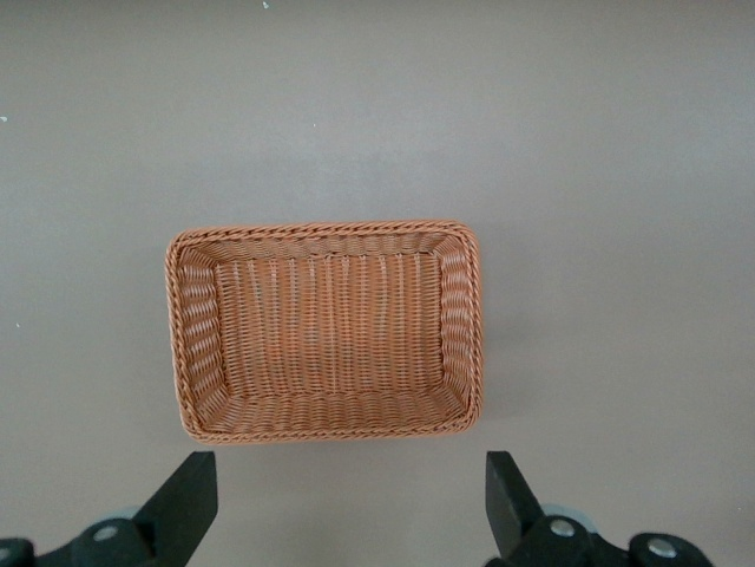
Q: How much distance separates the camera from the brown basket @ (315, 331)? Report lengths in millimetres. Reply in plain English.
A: In camera coordinates, the brown basket @ (315, 331) has a depth of 564 mm.
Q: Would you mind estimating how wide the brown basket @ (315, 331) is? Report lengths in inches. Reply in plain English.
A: The true width of the brown basket @ (315, 331) is 13.3 in.
